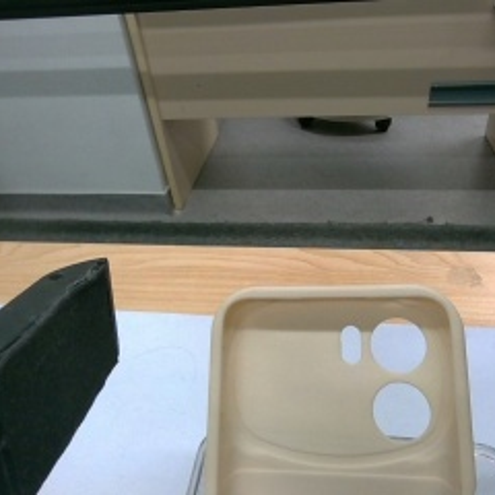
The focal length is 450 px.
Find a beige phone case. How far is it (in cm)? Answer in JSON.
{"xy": [300, 442], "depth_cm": 14.5}
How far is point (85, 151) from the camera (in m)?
1.439
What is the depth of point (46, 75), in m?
1.289
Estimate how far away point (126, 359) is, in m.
0.270
